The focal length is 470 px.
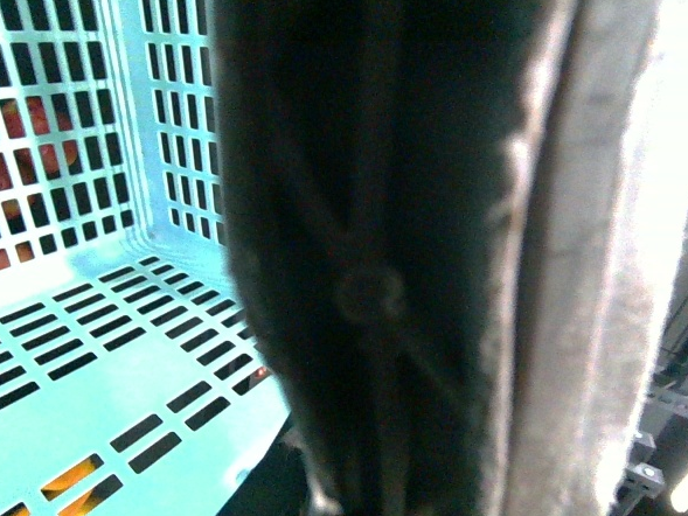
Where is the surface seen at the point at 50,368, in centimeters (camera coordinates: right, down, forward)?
(-15.8, 5.9, 24.6)

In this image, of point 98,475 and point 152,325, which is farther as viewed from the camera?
point 152,325

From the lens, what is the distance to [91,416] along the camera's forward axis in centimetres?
22.1

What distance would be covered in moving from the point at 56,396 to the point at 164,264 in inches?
4.85

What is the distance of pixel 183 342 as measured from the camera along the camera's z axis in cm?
27.1

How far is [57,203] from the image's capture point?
0.304m

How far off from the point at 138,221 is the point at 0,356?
0.430 feet

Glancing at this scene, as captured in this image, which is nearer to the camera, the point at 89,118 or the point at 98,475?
the point at 98,475

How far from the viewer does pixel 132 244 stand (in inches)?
13.68

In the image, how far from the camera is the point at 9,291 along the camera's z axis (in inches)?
11.52

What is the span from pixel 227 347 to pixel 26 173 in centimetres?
16.4

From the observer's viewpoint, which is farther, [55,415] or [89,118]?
[89,118]

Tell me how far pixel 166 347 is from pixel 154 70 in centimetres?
17.7

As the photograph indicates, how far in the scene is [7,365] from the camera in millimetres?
247

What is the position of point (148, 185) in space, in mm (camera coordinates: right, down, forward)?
(-143, -54, 341)

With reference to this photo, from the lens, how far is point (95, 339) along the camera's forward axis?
26.7 cm

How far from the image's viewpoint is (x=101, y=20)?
0.957ft

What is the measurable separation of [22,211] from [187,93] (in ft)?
0.415

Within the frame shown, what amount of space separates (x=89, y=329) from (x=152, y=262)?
0.246 ft

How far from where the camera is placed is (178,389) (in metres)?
0.238

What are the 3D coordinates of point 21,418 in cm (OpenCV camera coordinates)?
(-15.5, 7.7, 21.9)
